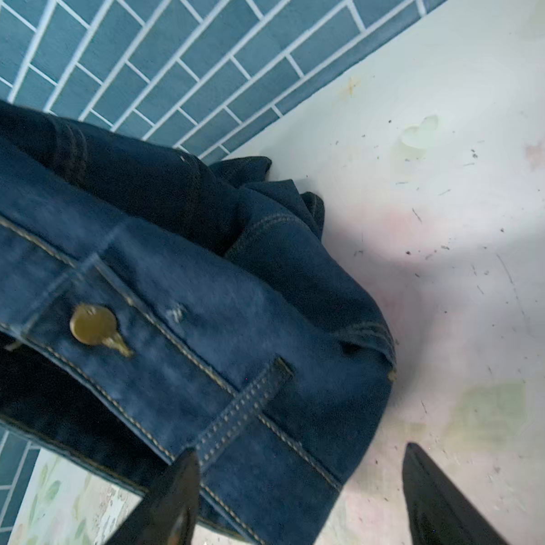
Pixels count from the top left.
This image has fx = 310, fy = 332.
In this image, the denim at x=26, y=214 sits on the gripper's left.
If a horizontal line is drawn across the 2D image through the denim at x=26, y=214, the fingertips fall below it.
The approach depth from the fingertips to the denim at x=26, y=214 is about 2.9 inches.
